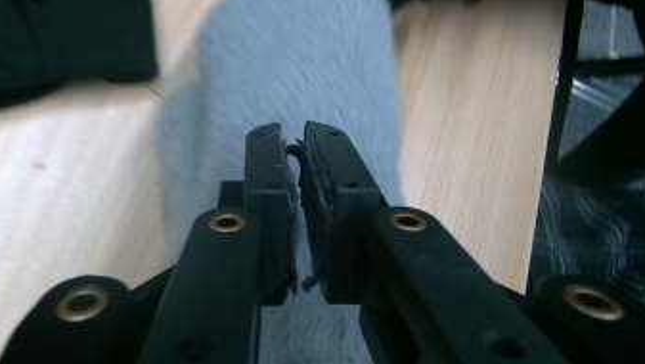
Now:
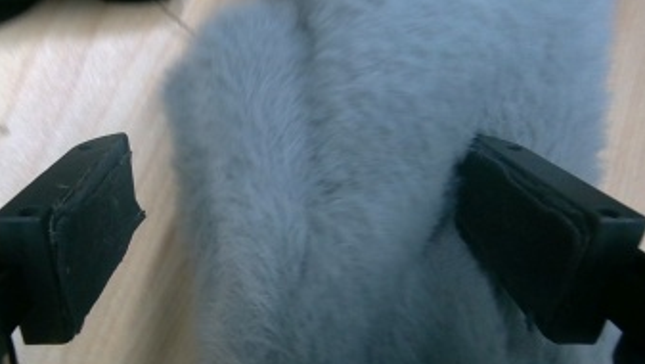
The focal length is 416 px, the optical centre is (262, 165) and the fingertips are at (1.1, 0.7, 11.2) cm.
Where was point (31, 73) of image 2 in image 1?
[61, 130]
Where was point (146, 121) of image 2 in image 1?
[135, 159]
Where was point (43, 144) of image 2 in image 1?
[67, 175]
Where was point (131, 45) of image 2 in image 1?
[127, 111]
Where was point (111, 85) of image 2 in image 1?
[114, 136]
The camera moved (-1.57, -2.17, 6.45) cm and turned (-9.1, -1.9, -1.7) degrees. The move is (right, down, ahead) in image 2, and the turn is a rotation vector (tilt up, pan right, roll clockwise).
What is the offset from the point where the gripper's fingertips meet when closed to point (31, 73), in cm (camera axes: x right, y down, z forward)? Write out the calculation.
Same point in image 1: (61, 130)
Lens distortion: small
Without the rotation = (61, 130) rotated by (9.1, 1.9, 1.7) degrees = (75, 57)
Parallax in x = 75 - 31 = 44 px
Pixels from centre = 75 - 262 = -187 px
Depth = (focal length * move right - pixels from centre * move ahead) / parallax = (416 * (-1.57) - (-187) * 6.45) / 44 = (-653.12 - (-1206.15)) / 44 = 553.03 / 44 = 12.6 cm
Right of the camera = (x - centre x) * depth / focal length = (31 - 262) * 12.6 / 416 = -7.0 cm
Down from the camera = (y - centre y) * depth / focal length = (73 - 165) * 12.6 / 416 = -2.8 cm
Offset = (right, down, depth) - fingertips = (-7.0, -2.8, 12.6) - (1.1, 0.7, 11.2) = (-8.1, -3.5, 1.4) cm
Between the fingers? no
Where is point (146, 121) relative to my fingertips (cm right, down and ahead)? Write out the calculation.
Same point in image 1: (135, 159)
Lens distortion: small
Without the rotation = (135, 159) rotated by (9.1, 1.9, 1.7) degrees = (149, 89)
Parallax in y = 89 - 121 = -32 px
Pixels from centre = 89 - 165 = -76 px
Depth = (focal length * move down - pixels from centre * move ahead) / parallax = (416 * (-2.17) - (-76) * 6.45) / (-32) = (-902.72 - (-490.2)) / (-32) = -412.52 / (-32) = 12.9 cm
Right of the camera = (x - centre x) * depth / focal length = (146 - 262) * 12.9 / 416 = -3.6 cm
Down from the camera = (y - centre y) * depth / focal length = (121 - 165) * 12.9 / 416 = -1.4 cm
Offset = (right, down, depth) - fingertips = (-3.6, -1.4, 12.9) - (1.1, 0.7, 11.2) = (-4.7, -2.1, 1.7) cm
Between the fingers? no
